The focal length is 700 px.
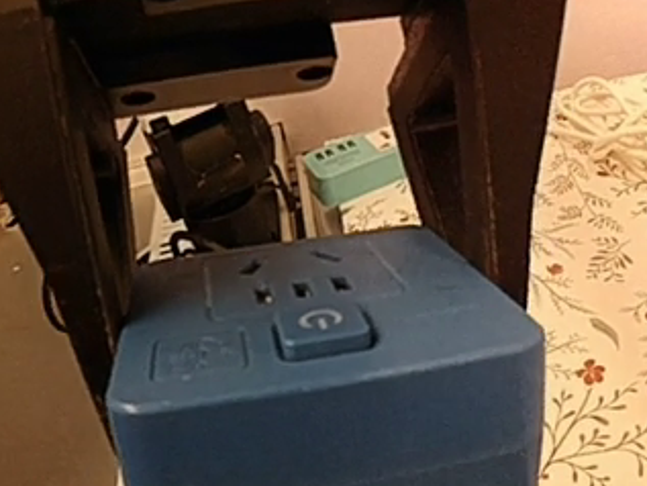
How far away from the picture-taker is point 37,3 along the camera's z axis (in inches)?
3.61

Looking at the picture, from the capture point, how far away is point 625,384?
0.397m

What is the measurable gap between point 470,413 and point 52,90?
2.90 inches

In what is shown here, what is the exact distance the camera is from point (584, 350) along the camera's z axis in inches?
16.80

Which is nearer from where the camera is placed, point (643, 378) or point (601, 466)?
point (601, 466)

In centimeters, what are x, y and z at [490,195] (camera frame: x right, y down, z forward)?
(2.7, -0.7, 10.8)

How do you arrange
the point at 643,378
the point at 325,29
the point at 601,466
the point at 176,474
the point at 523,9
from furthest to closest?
the point at 643,378
the point at 601,466
the point at 325,29
the point at 523,9
the point at 176,474

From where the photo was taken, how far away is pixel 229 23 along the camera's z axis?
137 millimetres

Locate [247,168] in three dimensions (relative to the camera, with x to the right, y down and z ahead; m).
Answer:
(-0.052, -0.052, 0.481)

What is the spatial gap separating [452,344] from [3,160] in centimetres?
6.9

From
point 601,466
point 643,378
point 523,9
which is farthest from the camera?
point 643,378

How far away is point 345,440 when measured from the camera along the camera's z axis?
0.084 m

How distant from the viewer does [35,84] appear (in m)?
0.094

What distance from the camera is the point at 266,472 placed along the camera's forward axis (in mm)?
84

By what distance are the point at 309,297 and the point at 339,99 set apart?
2.088ft

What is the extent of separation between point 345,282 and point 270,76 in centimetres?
5.9

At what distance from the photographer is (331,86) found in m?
0.712

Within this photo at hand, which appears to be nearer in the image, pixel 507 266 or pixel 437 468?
pixel 437 468

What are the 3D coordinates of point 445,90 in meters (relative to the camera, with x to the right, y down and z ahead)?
(0.024, -0.029, 0.132)

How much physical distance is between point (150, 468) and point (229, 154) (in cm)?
40.1

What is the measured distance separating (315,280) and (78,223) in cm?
3.8

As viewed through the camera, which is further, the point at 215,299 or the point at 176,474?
the point at 215,299

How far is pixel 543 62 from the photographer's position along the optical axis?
0.345 feet
